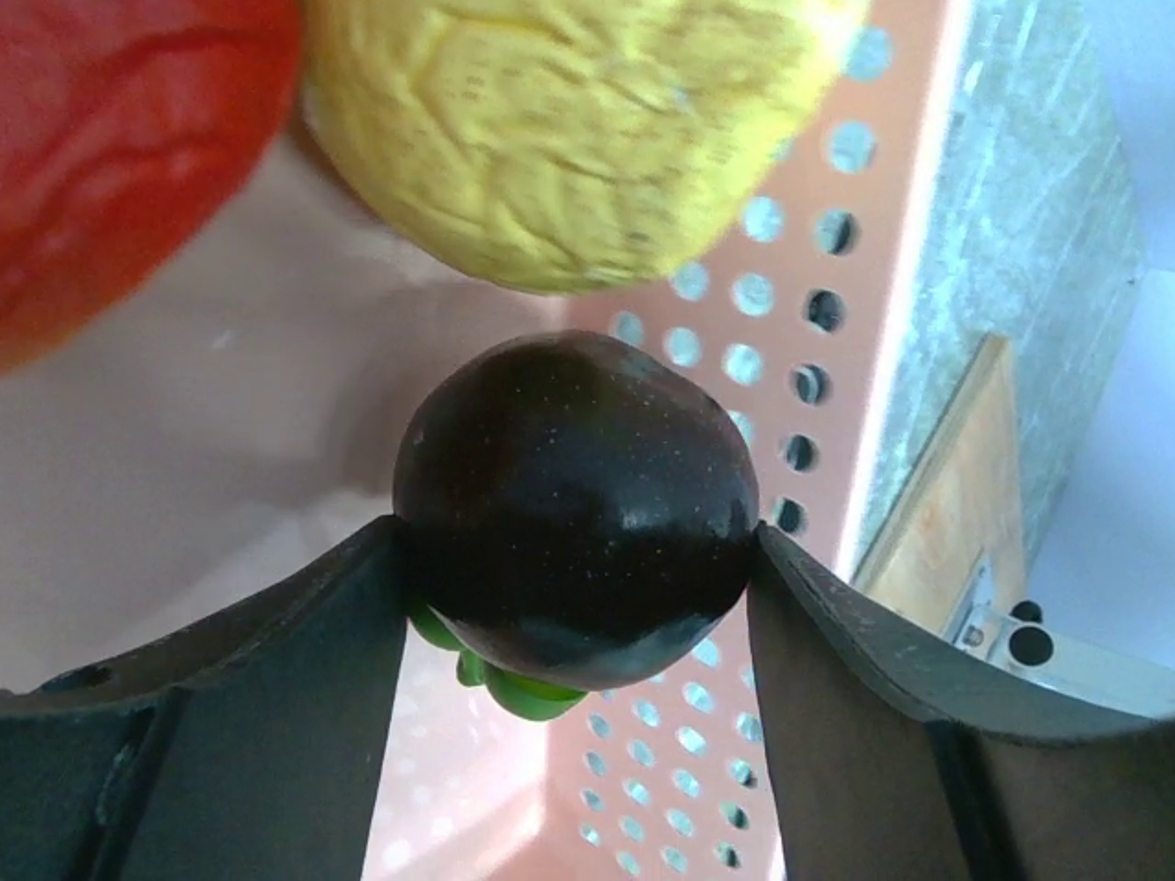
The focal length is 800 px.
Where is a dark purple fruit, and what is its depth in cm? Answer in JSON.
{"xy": [576, 486], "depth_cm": 11.7}
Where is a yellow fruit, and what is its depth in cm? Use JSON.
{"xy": [556, 131], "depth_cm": 9.2}
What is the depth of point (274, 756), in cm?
8.4
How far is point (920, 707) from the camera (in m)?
0.068
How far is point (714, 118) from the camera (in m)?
0.092
